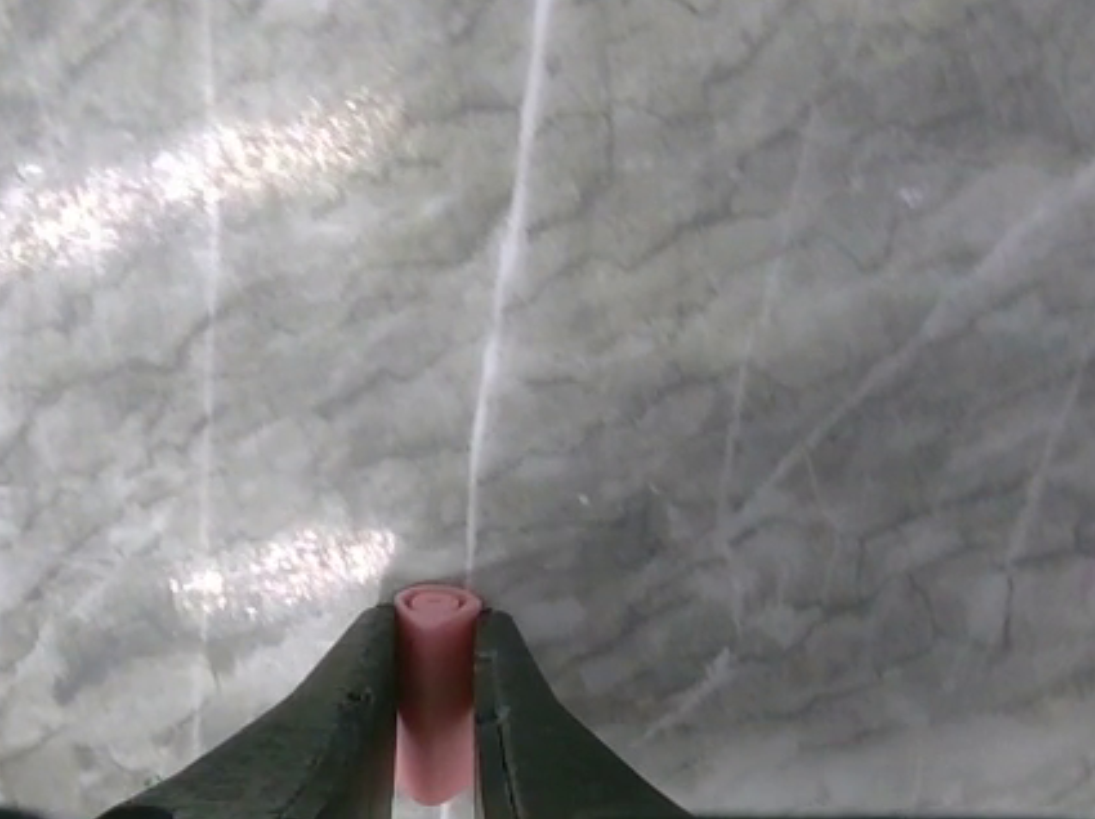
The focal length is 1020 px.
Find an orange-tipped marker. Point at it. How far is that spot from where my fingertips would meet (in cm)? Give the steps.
Where the fingertips would meet: at (434, 638), depth ≈ 14.9 cm
Orange-tipped marker: at (436, 614), depth ≈ 14.2 cm
Forward = object depth − fingertip depth = 14.2 − 14.9 = -0.7 cm
Right of the fingertips ≈ 0.1 cm
Down from the fingertips ≈ -0.4 cm
Total distance = √(forward² + right² + down²) = √((-0.7)² + 0.1² + (-0.4)²) = 0.8 cm
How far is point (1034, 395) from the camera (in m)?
0.131
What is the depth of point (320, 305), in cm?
13.8
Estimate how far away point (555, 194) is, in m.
0.130
